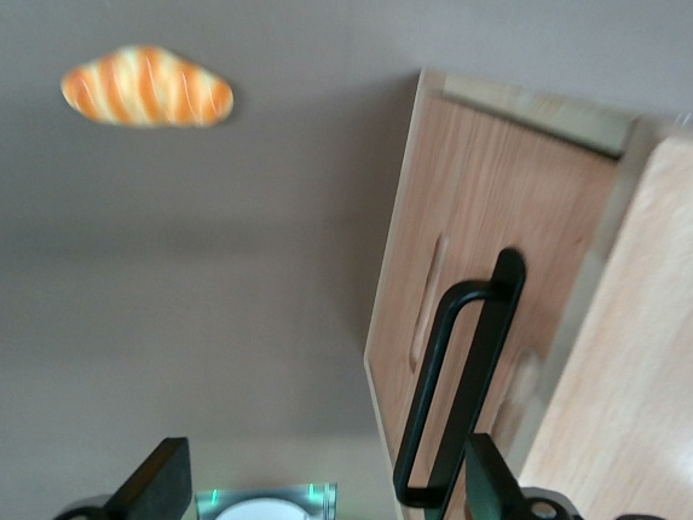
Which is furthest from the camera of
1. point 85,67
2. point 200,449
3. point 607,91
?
point 200,449

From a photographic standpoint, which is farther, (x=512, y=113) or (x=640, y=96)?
(x=640, y=96)

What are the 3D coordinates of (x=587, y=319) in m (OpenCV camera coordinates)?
(0.095, 0.024, 0.181)

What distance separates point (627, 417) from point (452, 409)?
0.363 ft

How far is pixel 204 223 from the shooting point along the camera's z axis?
1.606 feet

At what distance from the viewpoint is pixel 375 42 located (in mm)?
435

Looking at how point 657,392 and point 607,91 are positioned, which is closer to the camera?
point 657,392

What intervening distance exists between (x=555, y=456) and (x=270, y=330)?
0.389 meters

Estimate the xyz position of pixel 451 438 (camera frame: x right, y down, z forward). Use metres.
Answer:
(0.067, 0.114, 0.295)

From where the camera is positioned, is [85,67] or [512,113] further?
[85,67]

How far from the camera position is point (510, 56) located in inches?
17.83

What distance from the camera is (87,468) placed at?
1.991ft

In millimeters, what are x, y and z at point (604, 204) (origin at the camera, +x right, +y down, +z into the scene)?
(101, -22, 181)

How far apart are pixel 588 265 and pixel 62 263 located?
496 mm

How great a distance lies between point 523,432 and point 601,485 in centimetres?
5.3

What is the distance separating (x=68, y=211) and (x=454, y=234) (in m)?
0.376

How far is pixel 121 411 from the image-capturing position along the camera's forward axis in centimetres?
57.5

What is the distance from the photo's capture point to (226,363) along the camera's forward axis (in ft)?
1.850

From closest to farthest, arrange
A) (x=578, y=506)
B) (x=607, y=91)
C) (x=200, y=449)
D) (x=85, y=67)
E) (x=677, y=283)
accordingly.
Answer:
(x=677, y=283), (x=578, y=506), (x=85, y=67), (x=607, y=91), (x=200, y=449)

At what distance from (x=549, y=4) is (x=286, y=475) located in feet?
2.120

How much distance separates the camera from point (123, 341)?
536 mm

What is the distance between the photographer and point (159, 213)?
48.0 centimetres

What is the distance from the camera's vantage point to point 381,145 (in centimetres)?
47.6
